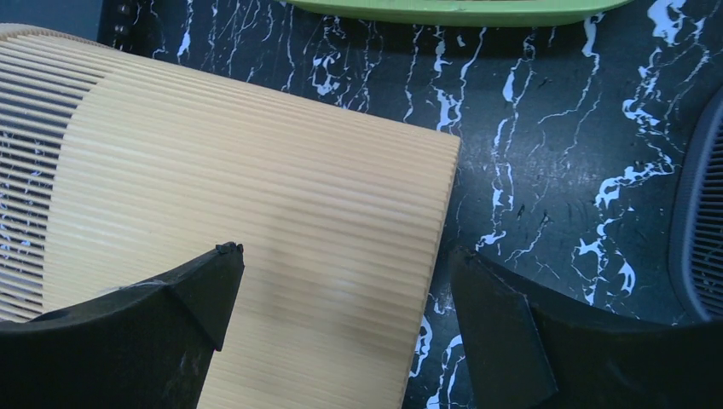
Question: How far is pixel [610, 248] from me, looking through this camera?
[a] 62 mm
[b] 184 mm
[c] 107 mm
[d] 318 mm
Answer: d

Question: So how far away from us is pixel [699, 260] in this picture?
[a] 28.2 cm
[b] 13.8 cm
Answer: a

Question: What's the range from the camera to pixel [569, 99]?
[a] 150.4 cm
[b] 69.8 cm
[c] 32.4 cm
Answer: c

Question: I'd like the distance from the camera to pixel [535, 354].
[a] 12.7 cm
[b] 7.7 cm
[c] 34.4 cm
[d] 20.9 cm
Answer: b

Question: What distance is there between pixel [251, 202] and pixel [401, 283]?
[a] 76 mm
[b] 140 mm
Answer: a

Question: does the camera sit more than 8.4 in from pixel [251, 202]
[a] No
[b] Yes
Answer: a

